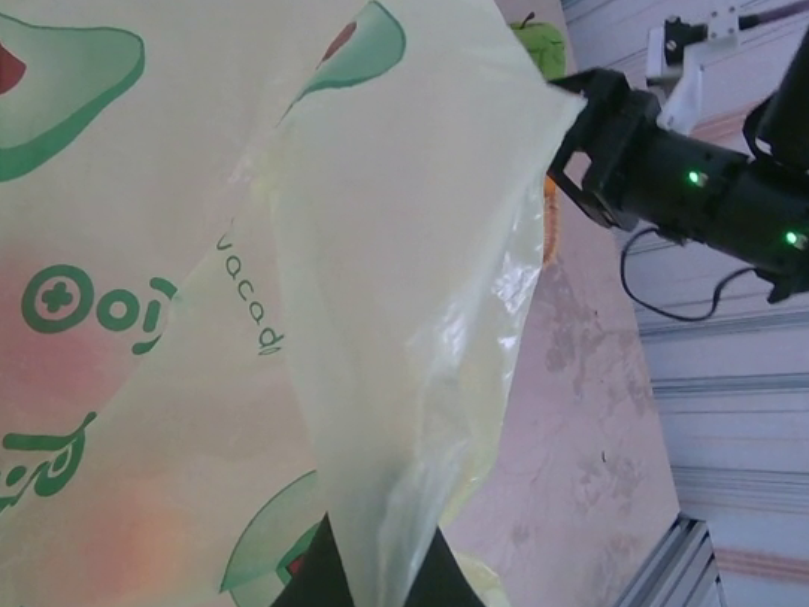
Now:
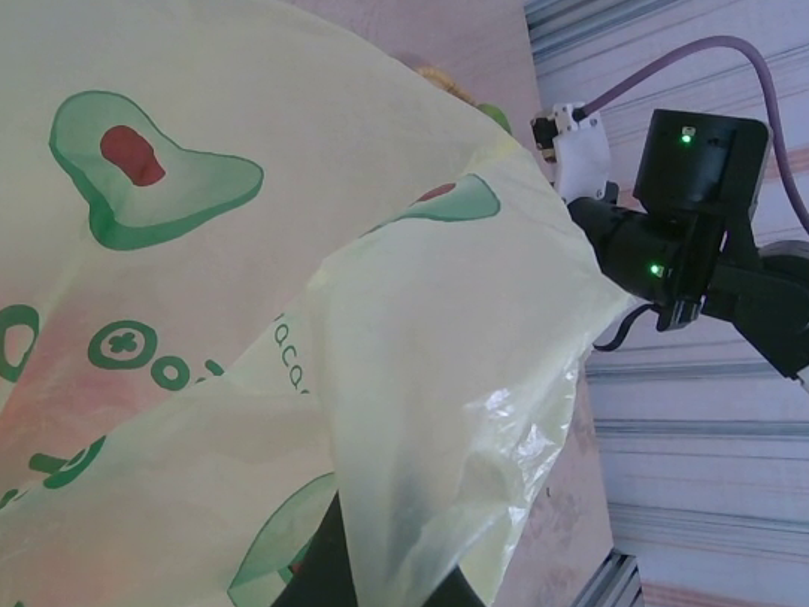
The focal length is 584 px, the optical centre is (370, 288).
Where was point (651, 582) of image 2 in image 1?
[725, 547]
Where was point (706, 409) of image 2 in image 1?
[775, 362]
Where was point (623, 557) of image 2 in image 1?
[692, 521]
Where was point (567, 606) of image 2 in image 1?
[632, 574]
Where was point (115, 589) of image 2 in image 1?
[139, 568]
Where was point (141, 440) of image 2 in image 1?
[157, 419]
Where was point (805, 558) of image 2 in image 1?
out of view
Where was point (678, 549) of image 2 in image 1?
[752, 512]
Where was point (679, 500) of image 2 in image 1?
[750, 460]
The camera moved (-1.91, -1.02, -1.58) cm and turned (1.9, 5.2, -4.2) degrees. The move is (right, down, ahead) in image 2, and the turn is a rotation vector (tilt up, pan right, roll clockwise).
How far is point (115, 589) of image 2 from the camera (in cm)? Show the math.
In image 1: (139, 568)
Lens distortion: small
With the camera's turn undone = (139, 568) rotated by (-1.9, -5.2, 4.2) degrees = (48, 584)
Shift in x = 48 - 115 = -67 px
Pixels from centre = 48 - 370 = -322 px
Depth = (focal length × move right - pixels from centre × move ahead) / shift = (584 × (-1.91) - (-322) × (-1.58)) / (-67) = (-1115.44 - 508.76) / (-67) = -1624.2 / (-67) = 24.2 cm
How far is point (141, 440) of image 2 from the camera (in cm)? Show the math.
In image 1: (157, 419)
Lens distortion: small
With the camera's turn undone = (157, 419) rotated by (-1.9, -5.2, 4.2) degrees = (82, 426)
Shift in x = 82 - 141 = -59 px
Pixels from centre = 82 - 370 = -288 px
Depth = (focal length × move right - pixels from centre × move ahead) / shift = (584 × (-1.91) - (-288) × (-1.58)) / (-59) = (-1115.44 - 455.04) / (-59) = -1570.48 / (-59) = 26.6 cm
